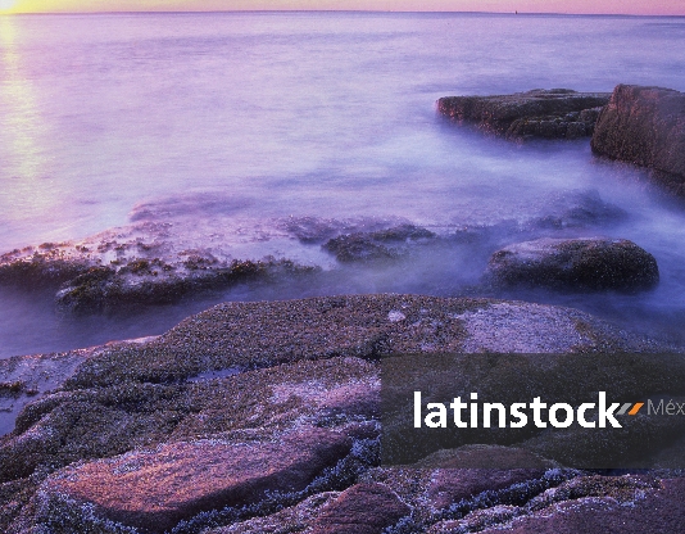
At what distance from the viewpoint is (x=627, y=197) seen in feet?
31.3

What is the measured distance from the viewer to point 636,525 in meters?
2.67

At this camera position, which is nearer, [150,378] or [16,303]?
[150,378]

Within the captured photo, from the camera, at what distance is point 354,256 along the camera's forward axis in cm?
737

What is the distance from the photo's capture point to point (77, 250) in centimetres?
745

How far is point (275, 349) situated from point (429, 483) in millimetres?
1958

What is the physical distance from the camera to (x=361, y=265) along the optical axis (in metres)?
7.16

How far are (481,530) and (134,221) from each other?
7.21 m

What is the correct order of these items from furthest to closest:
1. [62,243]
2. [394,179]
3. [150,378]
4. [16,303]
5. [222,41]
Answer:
[222,41], [394,179], [62,243], [16,303], [150,378]

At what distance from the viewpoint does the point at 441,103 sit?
16.9 meters

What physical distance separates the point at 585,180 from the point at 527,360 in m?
6.94

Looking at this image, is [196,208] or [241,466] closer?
[241,466]

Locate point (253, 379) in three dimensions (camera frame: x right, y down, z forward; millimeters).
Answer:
(-612, 770, 4245)

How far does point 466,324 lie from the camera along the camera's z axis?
485 cm

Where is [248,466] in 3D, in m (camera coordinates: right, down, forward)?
(-0.47, 0.99, 3.08)

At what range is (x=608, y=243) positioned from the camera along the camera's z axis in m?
6.71

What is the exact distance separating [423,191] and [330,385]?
6698 mm

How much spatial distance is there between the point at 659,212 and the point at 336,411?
7.07 metres

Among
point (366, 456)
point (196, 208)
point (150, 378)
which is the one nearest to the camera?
point (366, 456)

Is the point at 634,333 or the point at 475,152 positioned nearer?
the point at 634,333

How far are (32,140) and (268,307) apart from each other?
10851mm

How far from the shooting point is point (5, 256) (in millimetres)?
7459

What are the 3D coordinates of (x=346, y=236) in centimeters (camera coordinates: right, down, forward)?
(5, -38, 793)
